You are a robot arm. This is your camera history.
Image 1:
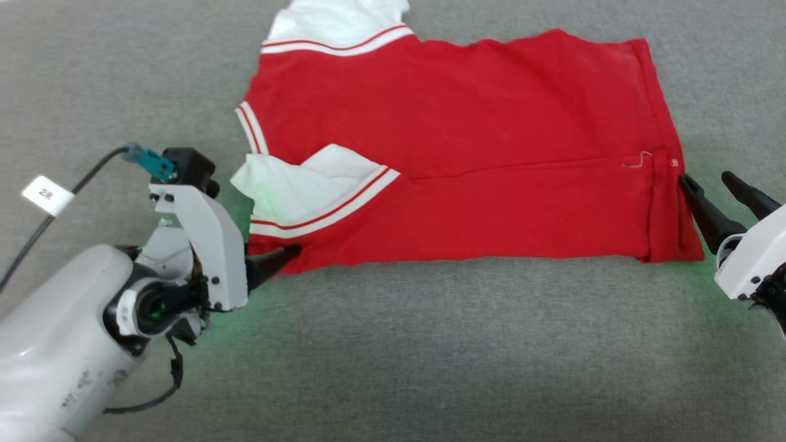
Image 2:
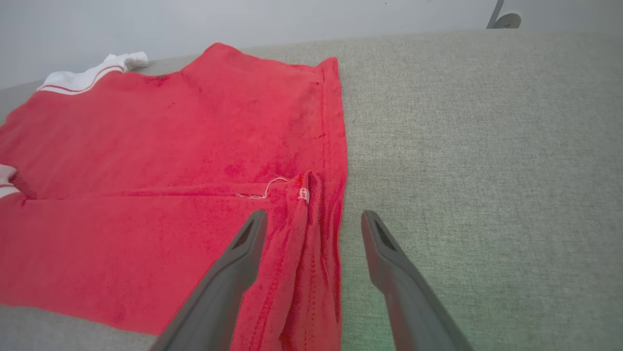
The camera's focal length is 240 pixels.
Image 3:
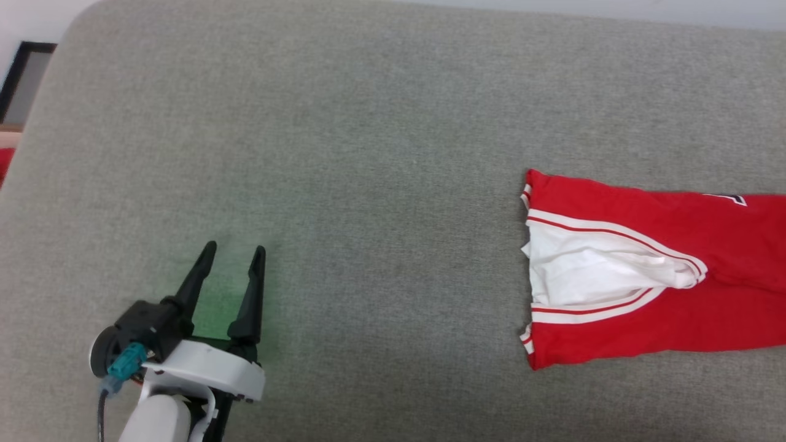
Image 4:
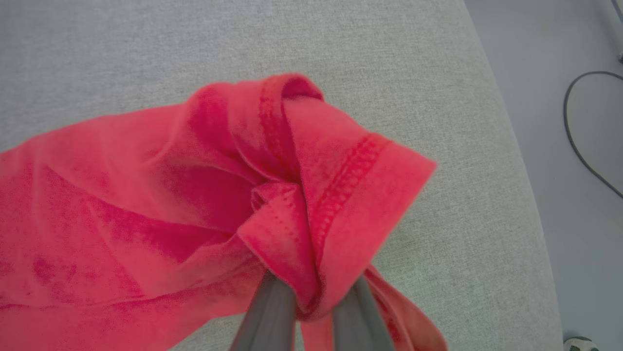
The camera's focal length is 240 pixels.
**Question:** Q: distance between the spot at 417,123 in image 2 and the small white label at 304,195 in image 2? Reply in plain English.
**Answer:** Approximately 4.2 inches.

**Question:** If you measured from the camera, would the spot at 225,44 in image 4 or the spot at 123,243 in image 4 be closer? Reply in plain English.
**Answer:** That's the spot at 123,243 in image 4.

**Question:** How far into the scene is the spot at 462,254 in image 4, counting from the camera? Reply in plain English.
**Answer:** About 6.8 inches.

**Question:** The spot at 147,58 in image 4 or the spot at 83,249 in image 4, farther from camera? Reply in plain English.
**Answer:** My answer is the spot at 147,58 in image 4.

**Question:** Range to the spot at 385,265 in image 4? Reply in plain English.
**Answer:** Estimated at 6.4 inches.

